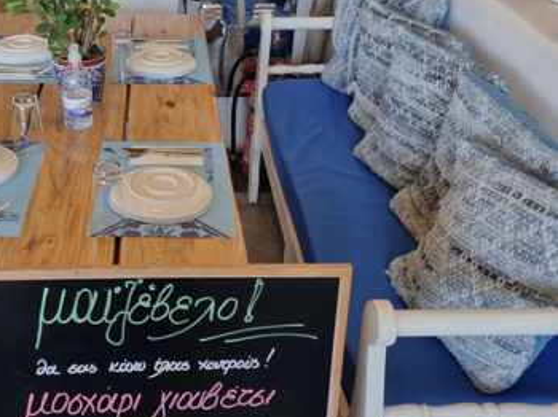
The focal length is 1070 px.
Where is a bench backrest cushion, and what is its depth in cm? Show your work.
Position in the image: (407, 99)
Edges: (381, 177), (431, 26)
Span in pixels = √((431 - 381)² + (177 - 26)²) = 159 px
True span ≈ 45.3 cm
Depth = focal length · true span / span in pixels = 1070 · 45.3 / 159 = 304.8 cm
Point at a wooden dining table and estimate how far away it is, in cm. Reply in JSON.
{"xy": [55, 220], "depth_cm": 236.6}
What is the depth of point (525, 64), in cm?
282.9
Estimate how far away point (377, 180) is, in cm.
312.7
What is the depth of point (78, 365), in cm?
197.3
